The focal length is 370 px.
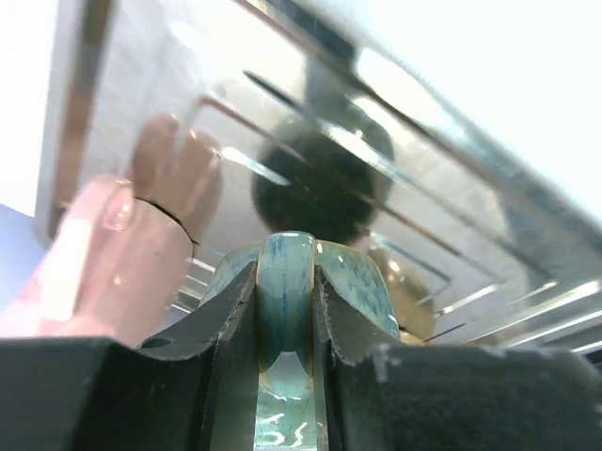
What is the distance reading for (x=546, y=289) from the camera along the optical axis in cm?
23.9

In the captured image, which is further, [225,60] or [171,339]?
[225,60]

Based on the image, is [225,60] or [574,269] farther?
[574,269]

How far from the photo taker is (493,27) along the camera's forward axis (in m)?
0.139

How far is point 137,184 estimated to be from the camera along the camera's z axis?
0.741 ft

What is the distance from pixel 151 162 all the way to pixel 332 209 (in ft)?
0.352

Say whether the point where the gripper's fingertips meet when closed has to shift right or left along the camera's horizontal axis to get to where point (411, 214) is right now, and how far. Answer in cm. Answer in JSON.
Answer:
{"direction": "right", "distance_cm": 6.9}

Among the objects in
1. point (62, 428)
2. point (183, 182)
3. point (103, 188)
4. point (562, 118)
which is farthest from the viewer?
point (183, 182)

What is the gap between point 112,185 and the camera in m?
0.189

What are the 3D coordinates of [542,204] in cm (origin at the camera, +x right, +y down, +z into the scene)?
(12.7, -1.3, 19.1)

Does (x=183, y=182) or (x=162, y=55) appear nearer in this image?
(x=162, y=55)

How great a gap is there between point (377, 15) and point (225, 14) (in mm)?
61

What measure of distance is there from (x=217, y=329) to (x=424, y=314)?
230mm

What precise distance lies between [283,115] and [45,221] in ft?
0.624

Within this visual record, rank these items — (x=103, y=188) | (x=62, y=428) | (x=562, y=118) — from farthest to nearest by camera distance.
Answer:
(x=103, y=188) → (x=562, y=118) → (x=62, y=428)

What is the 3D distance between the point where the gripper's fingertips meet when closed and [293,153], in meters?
0.072

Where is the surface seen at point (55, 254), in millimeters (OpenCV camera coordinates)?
(-119, 12, 179)

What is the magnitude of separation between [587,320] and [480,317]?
68mm

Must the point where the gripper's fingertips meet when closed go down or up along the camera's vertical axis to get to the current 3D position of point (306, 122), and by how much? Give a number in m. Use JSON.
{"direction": "up", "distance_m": 0.069}

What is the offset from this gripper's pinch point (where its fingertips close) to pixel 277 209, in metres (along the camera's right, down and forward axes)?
(-0.008, -0.029, 0.074)

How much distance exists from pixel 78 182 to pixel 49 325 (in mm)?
95

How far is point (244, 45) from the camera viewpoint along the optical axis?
15.7 cm

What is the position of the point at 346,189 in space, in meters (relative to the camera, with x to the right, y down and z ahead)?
(0.026, -0.022, 0.205)

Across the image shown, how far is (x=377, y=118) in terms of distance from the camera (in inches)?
6.76

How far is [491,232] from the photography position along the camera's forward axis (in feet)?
0.690

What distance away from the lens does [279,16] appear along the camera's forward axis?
14.5 centimetres

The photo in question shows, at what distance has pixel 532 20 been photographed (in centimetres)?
13.5
